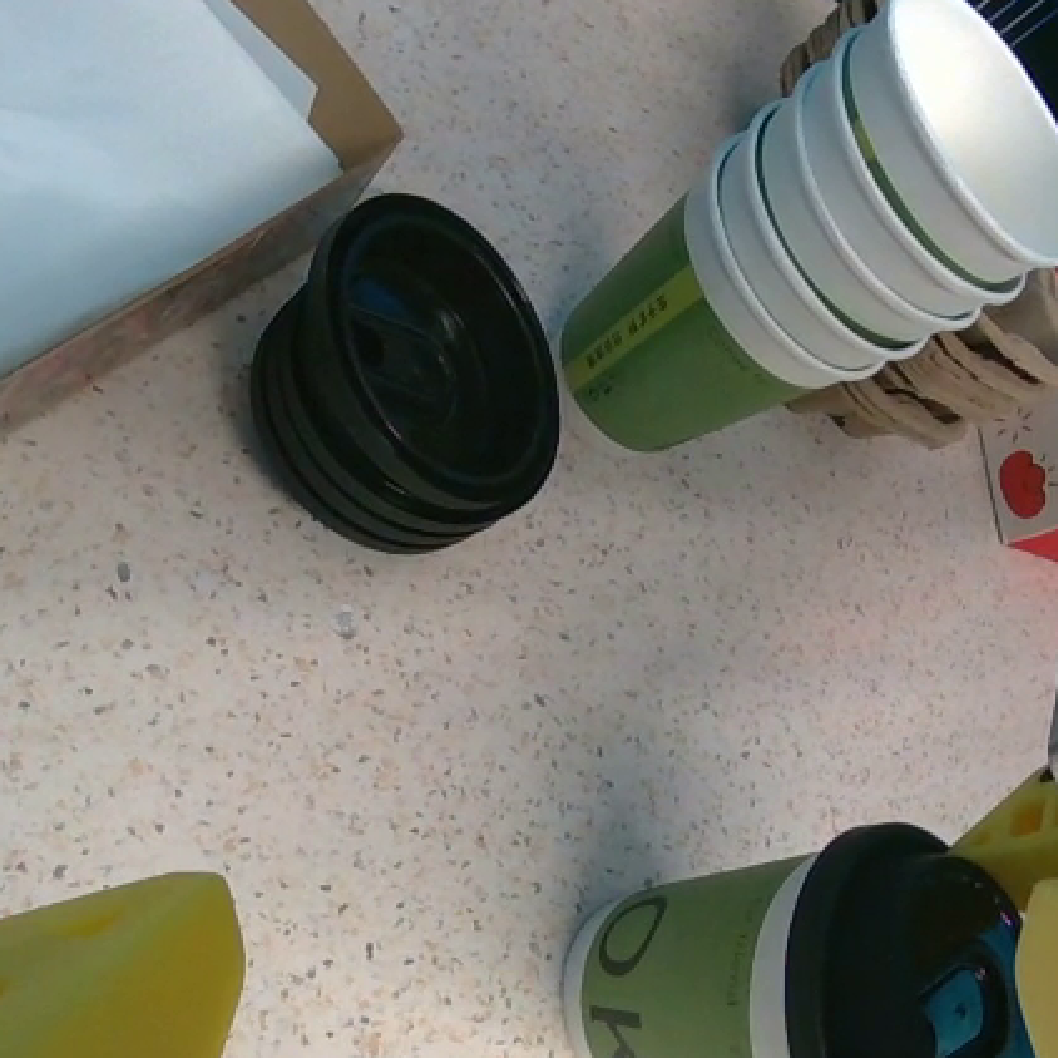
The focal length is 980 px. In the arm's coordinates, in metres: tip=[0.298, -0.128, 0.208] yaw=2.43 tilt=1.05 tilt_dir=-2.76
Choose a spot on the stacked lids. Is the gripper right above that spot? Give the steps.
Stacked lids: pixel (409, 369)
Spot straight below the gripper: (120, 957)
Error right in the picture ≈ 0.034 m
Error up in the picture ≈ 0.156 m
Picture right, in the arm's axes = (cos(yaw), sin(yaw)) = (cos(2.43), sin(2.43)) = (-0.757, 0.653)
Picture up, in the arm's axes = (-sin(yaw), cos(yaw)) = (-0.653, -0.757)
Move = error right · picture right + error up · picture up = 0.034 · (-0.757, 0.653) + 0.156 · (-0.653, -0.757) = (-0.128, -0.096) m
Goal = tip + move = (0.298, -0.128) + (-0.128, -0.096) = (0.170, -0.224) m
Distance to move = √((-0.128)² + (-0.096)²) = 0.160 m
Lined up (within 0.02 m)? 0.160 ≥ 0.02, so no
